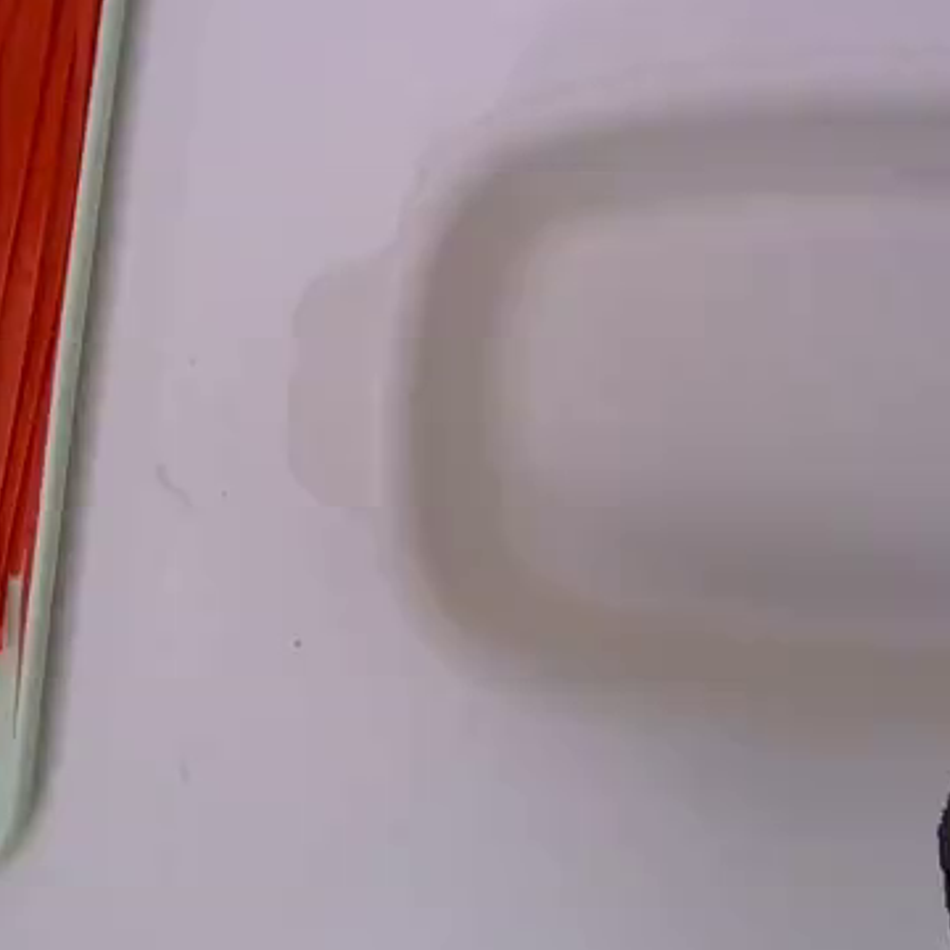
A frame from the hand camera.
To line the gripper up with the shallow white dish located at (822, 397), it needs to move 9 centimetres to the right.
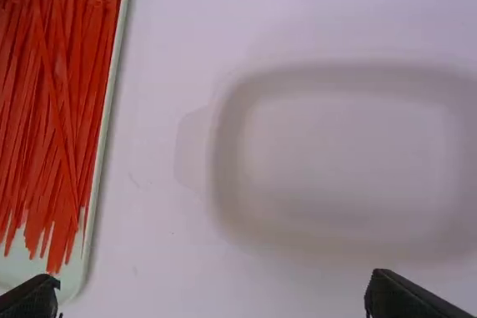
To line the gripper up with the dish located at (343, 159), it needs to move 10 centimetres to the right.
